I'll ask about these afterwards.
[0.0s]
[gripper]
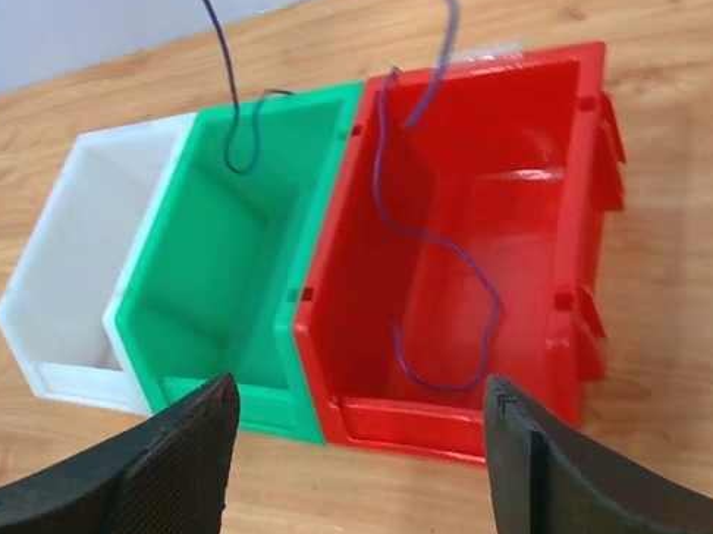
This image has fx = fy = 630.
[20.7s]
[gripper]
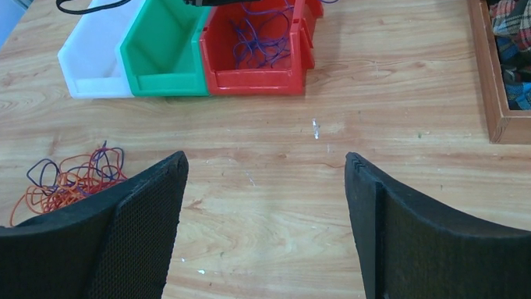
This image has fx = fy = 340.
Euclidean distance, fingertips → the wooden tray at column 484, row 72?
Approximately 0.271 meters.
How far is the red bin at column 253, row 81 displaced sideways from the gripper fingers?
Left by 0.026 meters.
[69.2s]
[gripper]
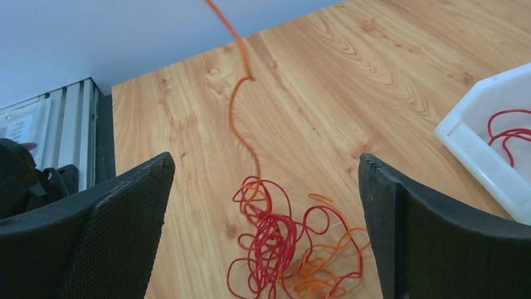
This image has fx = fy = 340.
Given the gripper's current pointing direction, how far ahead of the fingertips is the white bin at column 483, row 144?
Approximately 0.102 meters.
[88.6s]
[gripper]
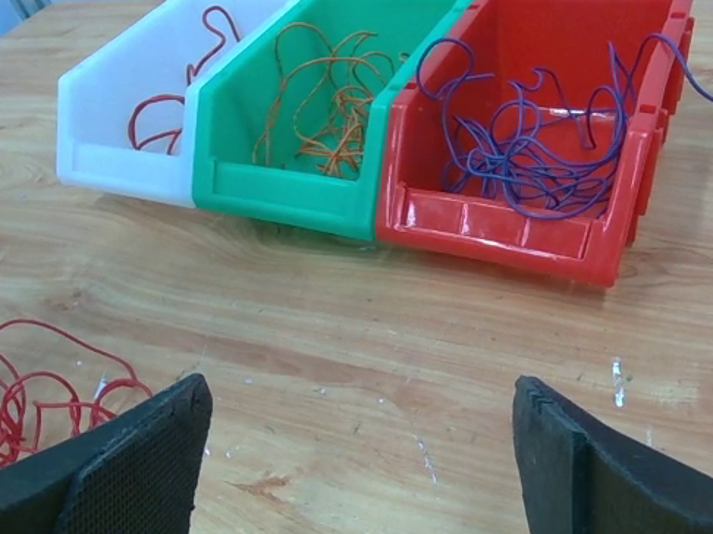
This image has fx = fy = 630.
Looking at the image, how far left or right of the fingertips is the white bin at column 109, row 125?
Left by 0.188 meters.
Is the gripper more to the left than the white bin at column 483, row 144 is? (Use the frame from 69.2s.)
Yes.
